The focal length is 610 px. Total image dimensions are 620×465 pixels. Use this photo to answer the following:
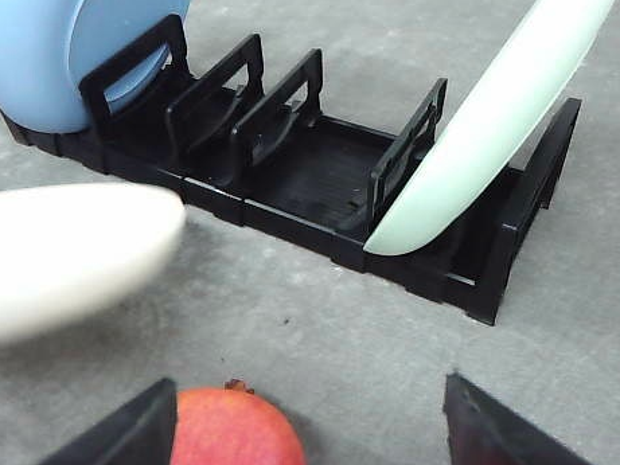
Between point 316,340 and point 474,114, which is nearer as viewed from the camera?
point 474,114

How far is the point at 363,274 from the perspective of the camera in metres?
0.376

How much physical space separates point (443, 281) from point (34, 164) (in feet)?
1.065

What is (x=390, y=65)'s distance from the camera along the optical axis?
535 mm

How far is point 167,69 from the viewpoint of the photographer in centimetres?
49.8

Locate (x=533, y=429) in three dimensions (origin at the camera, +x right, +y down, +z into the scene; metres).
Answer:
(0.037, 0.033, 0.101)

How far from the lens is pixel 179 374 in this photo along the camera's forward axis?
33.6 cm

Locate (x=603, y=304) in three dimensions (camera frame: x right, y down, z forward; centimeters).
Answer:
(16.8, 4.1, 35.0)

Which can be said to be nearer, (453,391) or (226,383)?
(453,391)

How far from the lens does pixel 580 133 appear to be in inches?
17.90

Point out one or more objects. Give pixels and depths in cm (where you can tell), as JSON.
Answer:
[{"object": "plate", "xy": [16, 266]}, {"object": "rack", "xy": [311, 179], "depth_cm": 43.4}]

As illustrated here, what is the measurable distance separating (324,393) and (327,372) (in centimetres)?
1.2

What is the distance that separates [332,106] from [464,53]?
0.441 feet

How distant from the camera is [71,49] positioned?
384mm

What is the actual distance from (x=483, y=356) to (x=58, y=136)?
0.346 meters

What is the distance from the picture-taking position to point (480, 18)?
57.7 centimetres

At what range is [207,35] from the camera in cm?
58.9

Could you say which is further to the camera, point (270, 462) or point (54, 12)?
point (54, 12)
